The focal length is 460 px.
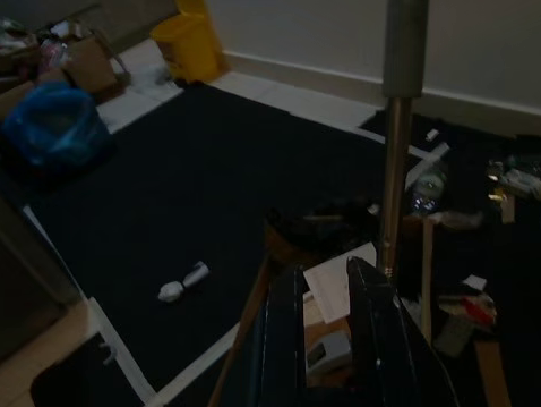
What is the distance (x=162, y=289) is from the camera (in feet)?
3.079

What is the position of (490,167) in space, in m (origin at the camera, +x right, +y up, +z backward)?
(0.466, 0.077, -0.957)

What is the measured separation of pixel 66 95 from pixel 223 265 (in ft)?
2.801

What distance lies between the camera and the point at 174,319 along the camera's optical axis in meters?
0.901

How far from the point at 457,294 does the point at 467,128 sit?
1.633 ft

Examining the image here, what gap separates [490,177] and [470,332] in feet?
1.233

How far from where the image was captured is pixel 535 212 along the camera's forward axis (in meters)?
0.847

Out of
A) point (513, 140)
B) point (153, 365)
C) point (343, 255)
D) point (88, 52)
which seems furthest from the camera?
point (88, 52)

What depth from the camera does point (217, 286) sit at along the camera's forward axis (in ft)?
3.064

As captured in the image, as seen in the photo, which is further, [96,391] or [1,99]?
[1,99]

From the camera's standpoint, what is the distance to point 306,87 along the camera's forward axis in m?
1.493

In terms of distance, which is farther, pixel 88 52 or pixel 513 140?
pixel 88 52

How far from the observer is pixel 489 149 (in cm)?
101.5

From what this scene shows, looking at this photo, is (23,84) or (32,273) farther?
(23,84)

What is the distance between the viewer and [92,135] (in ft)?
4.807

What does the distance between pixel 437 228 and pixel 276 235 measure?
34.9 centimetres

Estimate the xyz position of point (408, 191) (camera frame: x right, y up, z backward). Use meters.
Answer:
(0.297, 0.027, -0.985)

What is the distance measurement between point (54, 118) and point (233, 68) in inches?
26.79

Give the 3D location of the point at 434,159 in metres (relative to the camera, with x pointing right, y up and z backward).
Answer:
(0.375, 0.102, -1.043)

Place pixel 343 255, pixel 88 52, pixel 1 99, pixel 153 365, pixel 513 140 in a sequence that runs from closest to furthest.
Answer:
pixel 343 255 → pixel 153 365 → pixel 513 140 → pixel 1 99 → pixel 88 52

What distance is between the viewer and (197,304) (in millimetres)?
914

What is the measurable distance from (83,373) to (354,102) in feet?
3.202

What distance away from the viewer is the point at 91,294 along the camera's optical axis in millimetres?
1024
